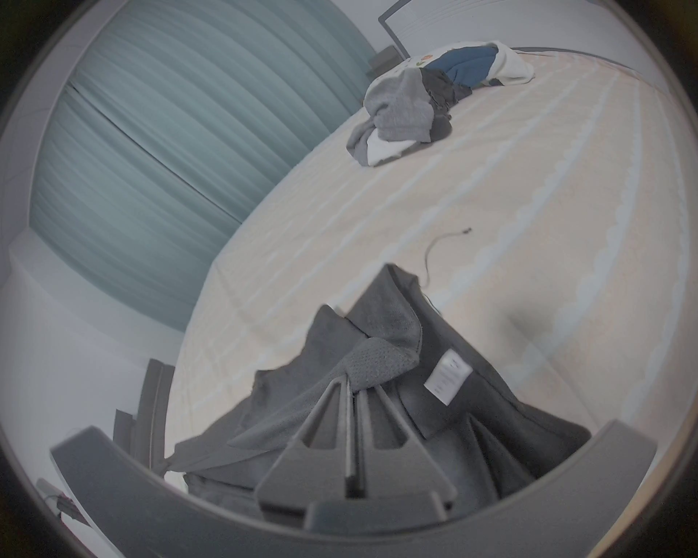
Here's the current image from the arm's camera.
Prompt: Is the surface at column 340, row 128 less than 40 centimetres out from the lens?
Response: No.

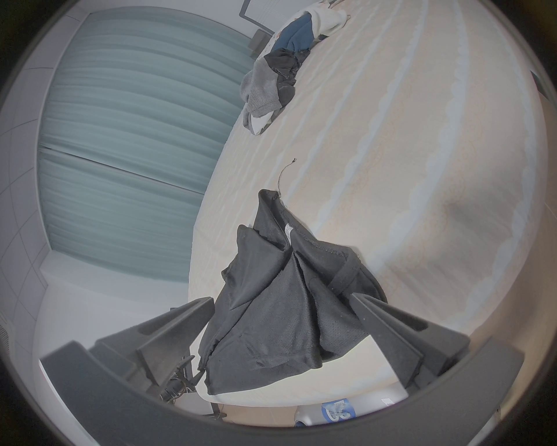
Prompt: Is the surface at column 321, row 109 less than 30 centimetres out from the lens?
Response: Yes.

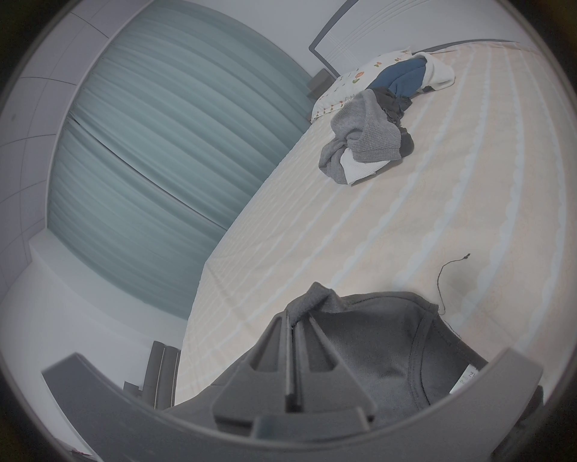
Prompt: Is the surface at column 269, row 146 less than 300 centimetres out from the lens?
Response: Yes.

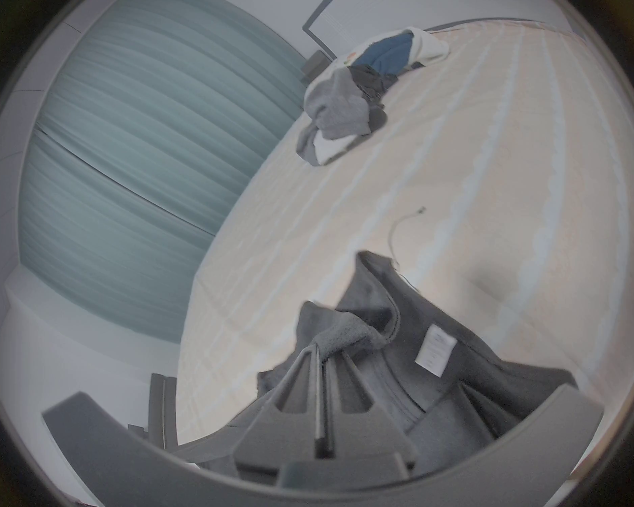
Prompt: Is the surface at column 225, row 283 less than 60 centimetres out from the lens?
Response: Yes.

